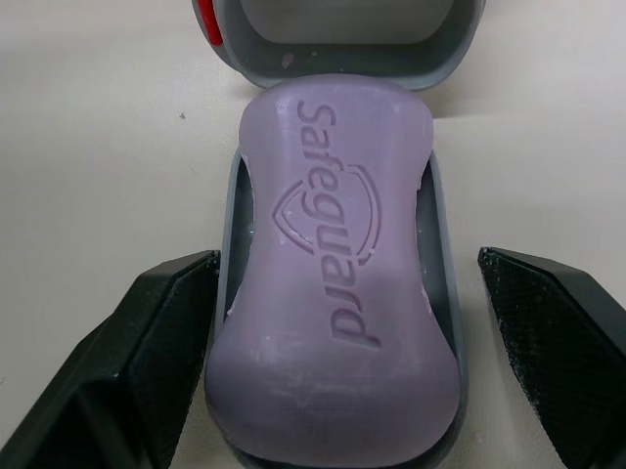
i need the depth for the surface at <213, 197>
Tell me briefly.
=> Its depth is about 114 millimeters.
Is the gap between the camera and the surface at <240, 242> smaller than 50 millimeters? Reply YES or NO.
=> NO
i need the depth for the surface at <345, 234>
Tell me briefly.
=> 73 millimeters, roughly.
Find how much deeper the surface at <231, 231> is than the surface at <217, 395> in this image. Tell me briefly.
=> I'd say 25 millimeters.
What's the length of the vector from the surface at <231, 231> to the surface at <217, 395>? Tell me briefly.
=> approx 39 millimeters
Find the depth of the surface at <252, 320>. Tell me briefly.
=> Roughly 72 millimeters from the viewpoint.
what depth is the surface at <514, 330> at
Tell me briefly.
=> That's 82 millimeters.
